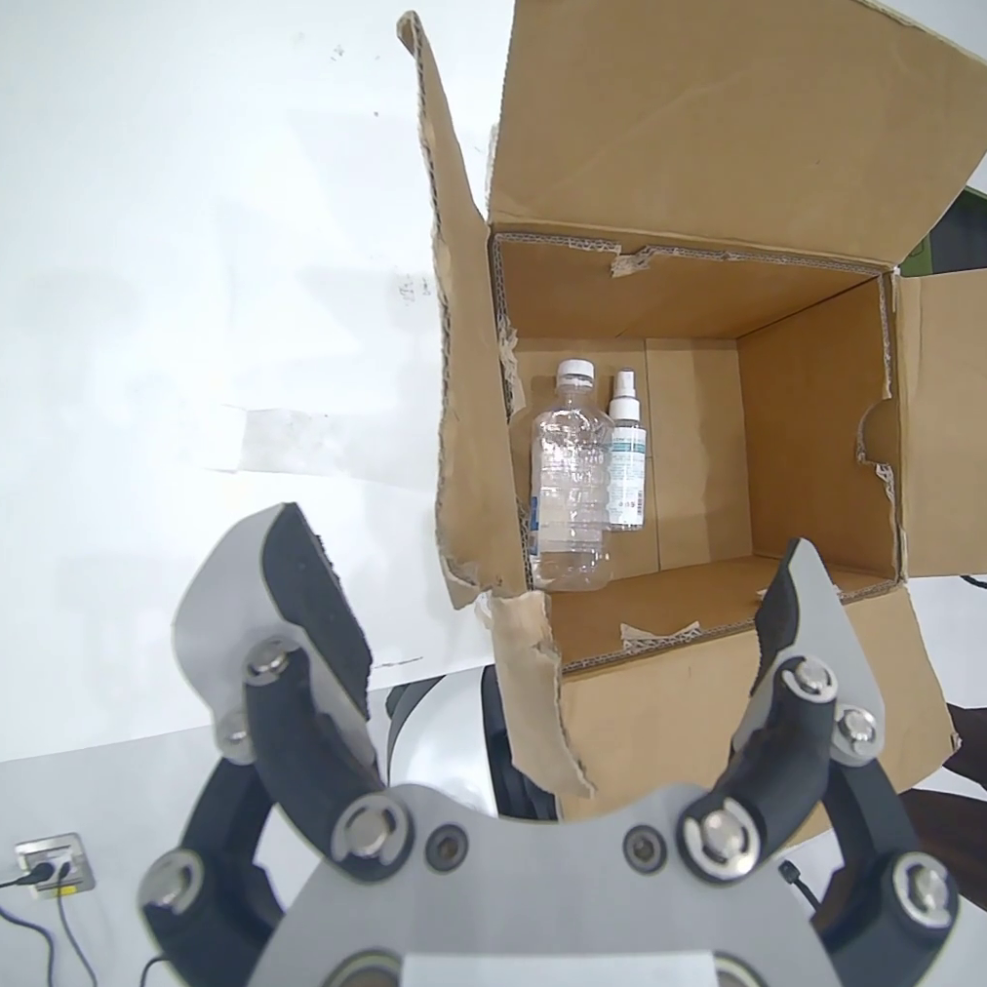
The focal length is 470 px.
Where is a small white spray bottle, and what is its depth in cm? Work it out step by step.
Position in the image: (625, 458)
Edge pixels: (626, 530), (628, 369)
Apparent size = √((628 - 626)² + (530 - 369)²) = 161 px
Actual size ≈ 13.9 cm
Distance from the camera = focal length × actual size / apparent size = 470 × 13.9 / 161 = 40.6 cm
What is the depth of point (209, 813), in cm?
7.3
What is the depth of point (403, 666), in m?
0.38
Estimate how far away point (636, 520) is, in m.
0.40
